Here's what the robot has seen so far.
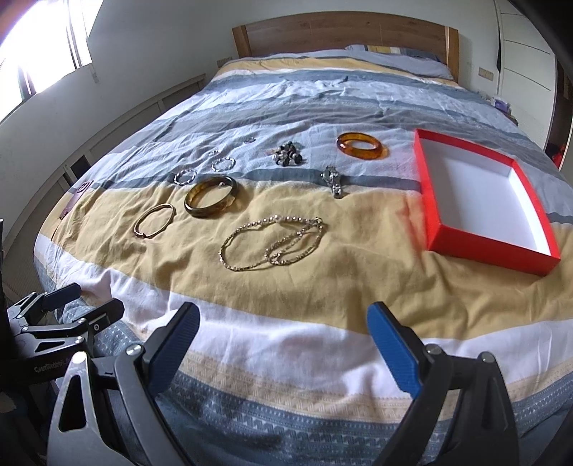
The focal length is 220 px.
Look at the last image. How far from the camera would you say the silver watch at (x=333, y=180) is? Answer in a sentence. It's 261 mm away.
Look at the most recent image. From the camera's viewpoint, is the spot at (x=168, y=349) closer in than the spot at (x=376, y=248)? yep
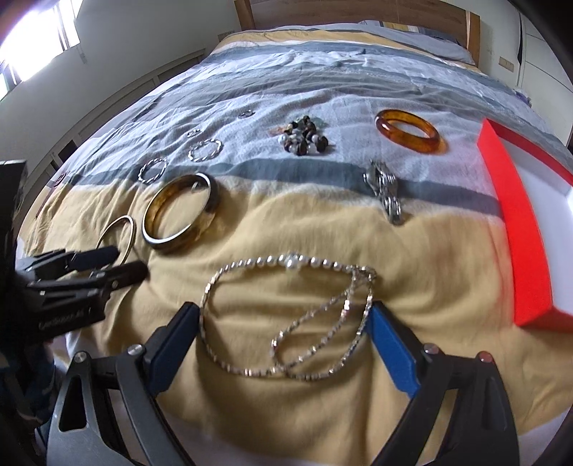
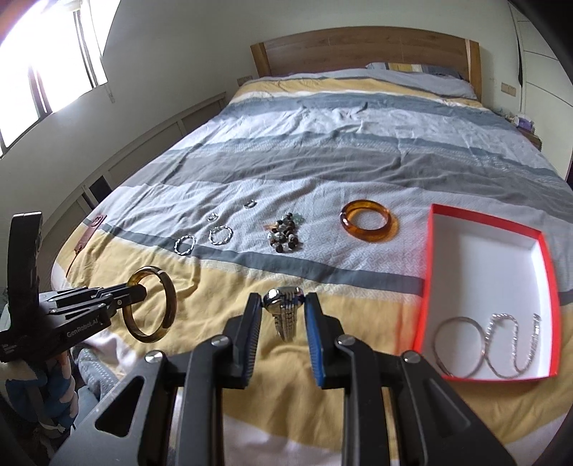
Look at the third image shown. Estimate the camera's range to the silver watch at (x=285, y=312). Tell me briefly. Close to 116 mm.
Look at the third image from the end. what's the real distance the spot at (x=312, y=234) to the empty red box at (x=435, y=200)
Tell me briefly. Somewhere around 127 mm.
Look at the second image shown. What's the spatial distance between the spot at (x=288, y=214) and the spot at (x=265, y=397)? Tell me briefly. About 107 mm.
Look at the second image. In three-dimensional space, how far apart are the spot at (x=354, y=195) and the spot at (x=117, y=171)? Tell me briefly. 309 mm
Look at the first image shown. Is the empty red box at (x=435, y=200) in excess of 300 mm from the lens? nope
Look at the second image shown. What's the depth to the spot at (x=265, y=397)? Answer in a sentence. The camera is 79 mm from the spot at (x=265, y=397).
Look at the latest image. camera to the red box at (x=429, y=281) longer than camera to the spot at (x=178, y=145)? nope
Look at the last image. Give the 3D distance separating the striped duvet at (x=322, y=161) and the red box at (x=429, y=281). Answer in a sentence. It's about 336 mm.
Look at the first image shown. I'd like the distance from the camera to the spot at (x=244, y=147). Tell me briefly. 363 mm or so.
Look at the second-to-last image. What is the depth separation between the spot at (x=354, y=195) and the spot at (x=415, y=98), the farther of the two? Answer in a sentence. The spot at (x=415, y=98) is 94 mm farther back.
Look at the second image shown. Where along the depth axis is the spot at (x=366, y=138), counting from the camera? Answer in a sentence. It's about 182 mm away.
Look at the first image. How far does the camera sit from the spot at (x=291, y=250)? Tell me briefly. Roughly 198 mm.
